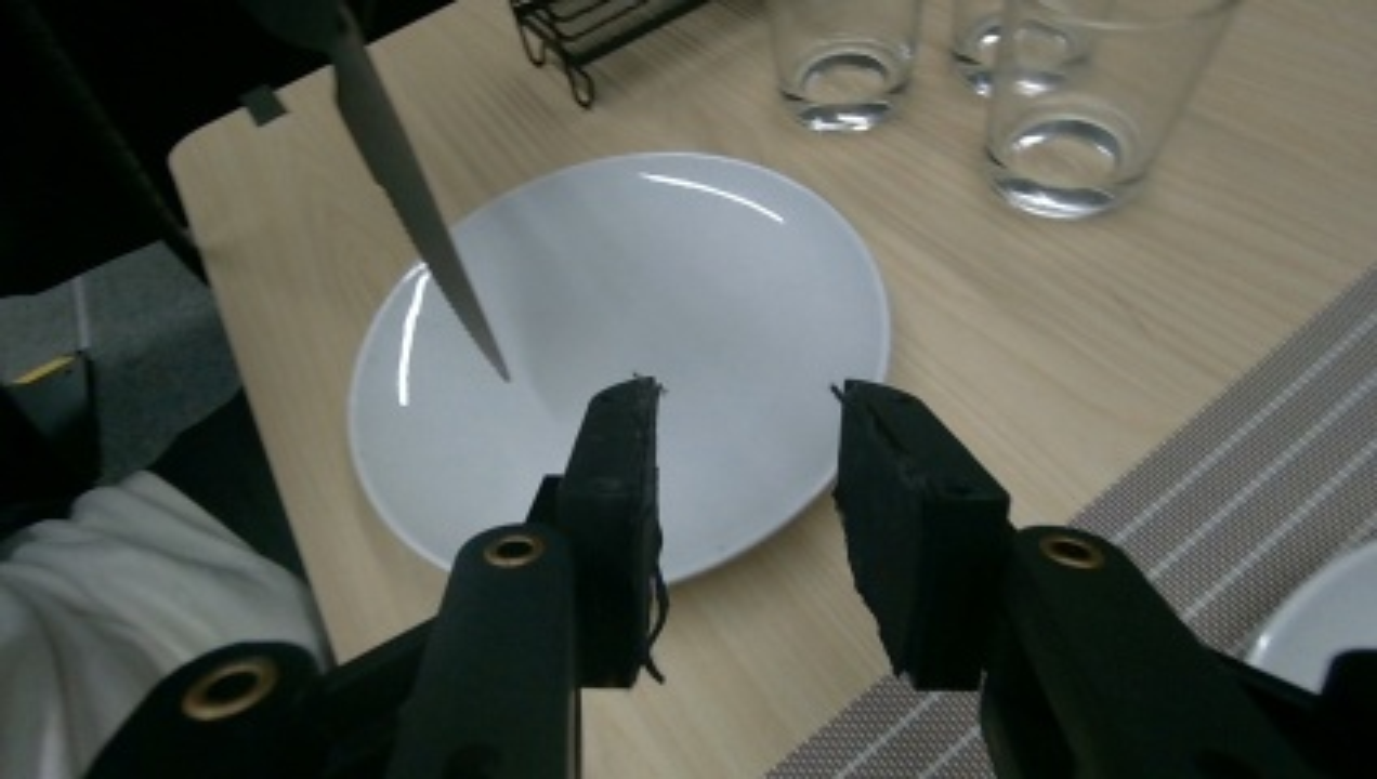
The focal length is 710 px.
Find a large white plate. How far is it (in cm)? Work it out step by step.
Position in the image: (667, 267)
Edges: (362, 348), (881, 378)
Size in pixels = √((881 - 362)² + (378 - 348)²) = 520 px
True size ≈ 19.9 cm
Depth = focal length · true size / size in pixels = 710 · 19.9 / 520 = 27.2 cm
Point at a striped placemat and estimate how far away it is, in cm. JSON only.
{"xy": [1245, 504], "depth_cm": 21.1}
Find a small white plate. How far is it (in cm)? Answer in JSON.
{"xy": [1323, 624], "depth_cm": 17.6}
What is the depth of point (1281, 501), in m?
0.209
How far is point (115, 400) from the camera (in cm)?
125.0
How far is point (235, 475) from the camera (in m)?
0.357
